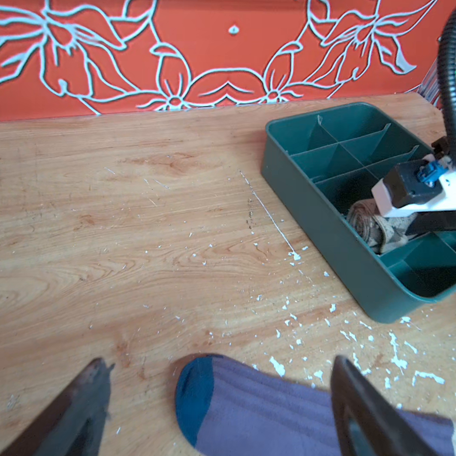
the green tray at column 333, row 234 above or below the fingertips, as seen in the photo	above
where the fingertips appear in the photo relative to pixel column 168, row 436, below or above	above
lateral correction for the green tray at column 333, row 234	151 millimetres to the right
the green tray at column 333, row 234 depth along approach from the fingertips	249 millimetres
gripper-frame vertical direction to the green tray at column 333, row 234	down
